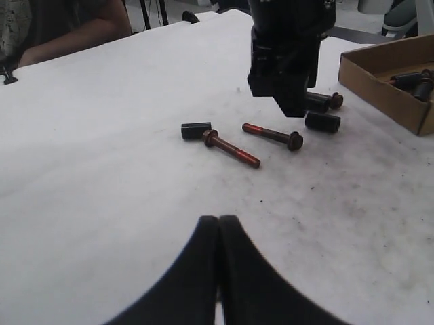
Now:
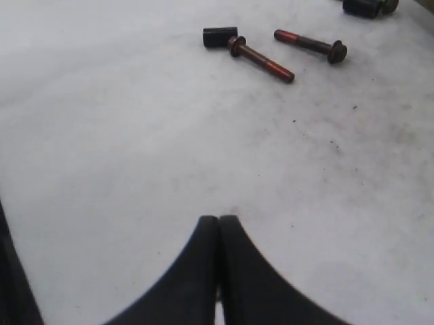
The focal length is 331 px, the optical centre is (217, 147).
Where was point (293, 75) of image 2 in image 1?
[259, 161]
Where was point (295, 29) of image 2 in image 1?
[259, 123]
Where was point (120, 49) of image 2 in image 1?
[108, 143]
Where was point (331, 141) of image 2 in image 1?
[293, 218]
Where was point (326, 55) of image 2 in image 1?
[286, 144]
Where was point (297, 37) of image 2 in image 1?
[261, 129]
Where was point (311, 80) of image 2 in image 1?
[275, 165]
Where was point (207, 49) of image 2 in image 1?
[184, 141]
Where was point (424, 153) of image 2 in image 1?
[373, 225]
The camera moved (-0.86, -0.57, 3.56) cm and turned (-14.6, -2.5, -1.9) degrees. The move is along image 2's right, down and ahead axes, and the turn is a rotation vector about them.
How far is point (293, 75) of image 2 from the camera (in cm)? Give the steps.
Match in image 1: (259, 161)
Lens distortion: small
With the camera's turn undone = (259, 161) rotated by (14.6, 2.5, 1.9) degrees = (276, 77)
Disparity in x = 276 − 293 = -17 px
Pixels from centre = 276 − 217 = 59 px
Depth = (focal length × move right − pixels from centre × move ahead) ÷ disparity = (331 × (-0.86) − 59 × 3.56) ÷ (-17) = (-284.66 − 210.04) ÷ (-17) = -494.7 ÷ (-17) = 29.1 cm
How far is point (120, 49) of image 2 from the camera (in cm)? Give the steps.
Match in image 1: (108, 143)
Lens distortion: small
With the camera's turn undone = (108, 143) rotated by (14.6, 2.5, 1.9) degrees = (122, 54)
Disparity in y = 54 − 49 = 5 px, too small to triangulate
Estimated depth ≈ 34.9 cm
